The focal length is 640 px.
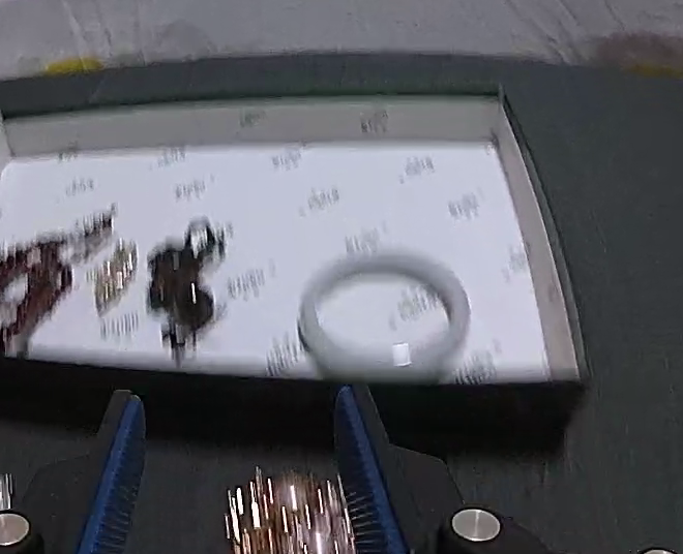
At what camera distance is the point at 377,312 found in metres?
0.264

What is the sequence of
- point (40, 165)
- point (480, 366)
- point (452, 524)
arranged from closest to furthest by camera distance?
point (452, 524)
point (480, 366)
point (40, 165)

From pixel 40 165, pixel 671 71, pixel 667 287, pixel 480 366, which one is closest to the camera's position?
pixel 480 366

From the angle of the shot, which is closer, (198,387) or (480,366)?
(198,387)

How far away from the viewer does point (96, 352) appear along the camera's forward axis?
9.90 inches

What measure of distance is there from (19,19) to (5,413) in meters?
0.529

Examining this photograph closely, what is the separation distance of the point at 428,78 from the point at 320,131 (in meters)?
0.159

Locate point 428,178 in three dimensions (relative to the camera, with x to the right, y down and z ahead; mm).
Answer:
(48, -53, 339)

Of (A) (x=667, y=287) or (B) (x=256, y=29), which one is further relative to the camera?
(B) (x=256, y=29)

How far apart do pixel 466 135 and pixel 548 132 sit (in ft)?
0.236

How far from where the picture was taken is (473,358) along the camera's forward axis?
0.242 m

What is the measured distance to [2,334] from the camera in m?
0.256

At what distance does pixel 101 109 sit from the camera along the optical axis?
0.369 meters

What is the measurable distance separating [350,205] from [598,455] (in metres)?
0.177

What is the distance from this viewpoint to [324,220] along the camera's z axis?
315 mm

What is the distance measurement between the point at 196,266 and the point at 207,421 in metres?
0.091

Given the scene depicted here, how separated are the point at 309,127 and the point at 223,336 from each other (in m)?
0.159

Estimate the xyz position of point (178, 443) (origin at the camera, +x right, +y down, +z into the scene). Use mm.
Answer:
(-57, 61, 217)

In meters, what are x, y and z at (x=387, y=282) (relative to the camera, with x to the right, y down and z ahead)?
(0.020, 0.003, 0.277)

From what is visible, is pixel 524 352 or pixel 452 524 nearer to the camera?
pixel 452 524

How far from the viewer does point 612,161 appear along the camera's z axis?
0.359 meters

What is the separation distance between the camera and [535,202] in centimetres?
27.5

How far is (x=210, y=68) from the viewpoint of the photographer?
1.731 feet
